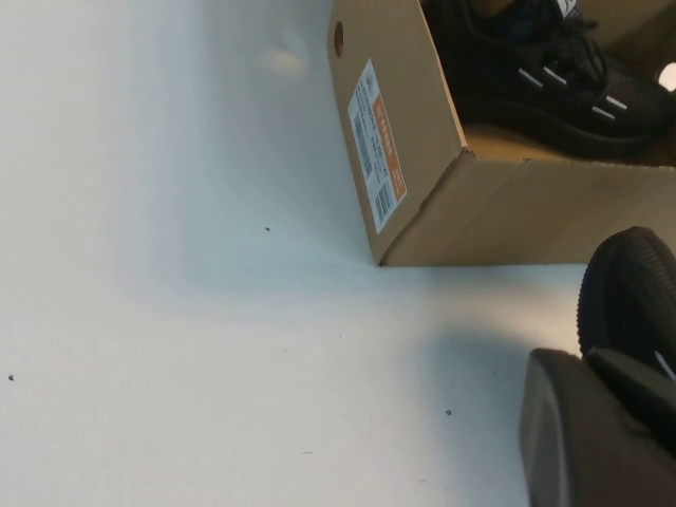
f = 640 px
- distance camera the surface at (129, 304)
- 36.4 cm
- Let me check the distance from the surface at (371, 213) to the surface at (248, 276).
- 9.1 cm
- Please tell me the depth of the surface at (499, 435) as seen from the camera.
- 38.9 cm
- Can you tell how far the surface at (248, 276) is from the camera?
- 39.4 cm
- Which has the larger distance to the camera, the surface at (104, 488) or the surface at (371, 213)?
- The surface at (371, 213)
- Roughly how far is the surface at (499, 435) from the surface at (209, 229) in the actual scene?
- 21.8 cm
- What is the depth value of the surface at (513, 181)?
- 34.3 cm
